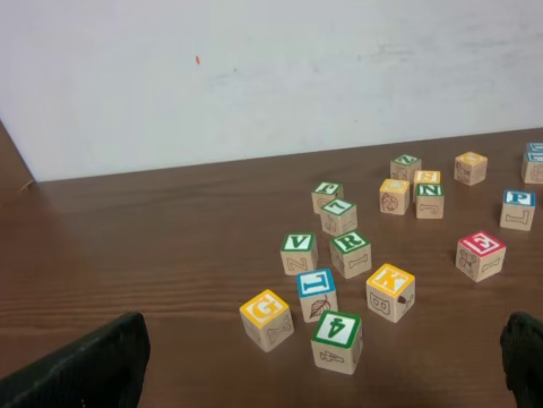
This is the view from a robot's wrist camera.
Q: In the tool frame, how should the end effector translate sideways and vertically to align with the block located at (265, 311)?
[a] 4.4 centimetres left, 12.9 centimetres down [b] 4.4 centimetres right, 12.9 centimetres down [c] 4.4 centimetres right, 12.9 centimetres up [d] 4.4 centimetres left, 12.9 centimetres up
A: a
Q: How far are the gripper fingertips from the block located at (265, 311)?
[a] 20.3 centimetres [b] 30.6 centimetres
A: a
